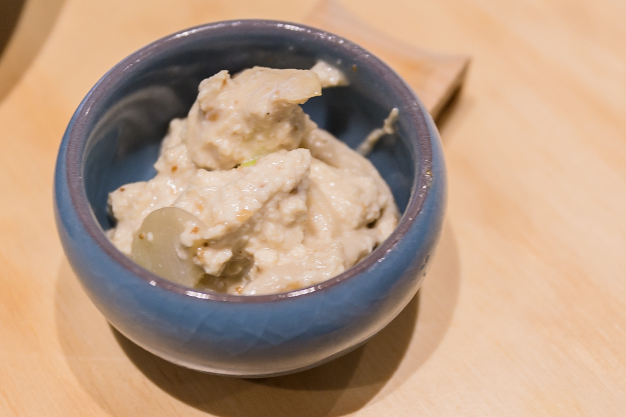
I'd like the distance from the camera to the white vegetable slice at pixel (167,246). [cm] Leave out the unit.
19
How far is the white vegetable slice at pixel (167,246) located from the creamy white food at pixel (254,192), in cm? Leave out the unit.
2
What does the white vegetable slice at pixel (167,246) measure across, in cm? Leave out the unit.
2
